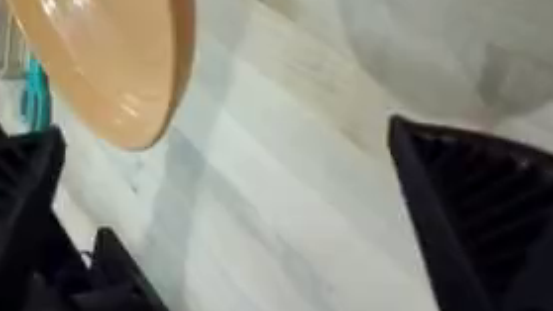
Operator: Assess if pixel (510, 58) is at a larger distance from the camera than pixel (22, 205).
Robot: yes
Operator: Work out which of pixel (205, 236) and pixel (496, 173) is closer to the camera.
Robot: pixel (496, 173)
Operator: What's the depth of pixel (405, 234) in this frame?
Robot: around 41.7 cm
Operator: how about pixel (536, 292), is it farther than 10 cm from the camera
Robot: yes
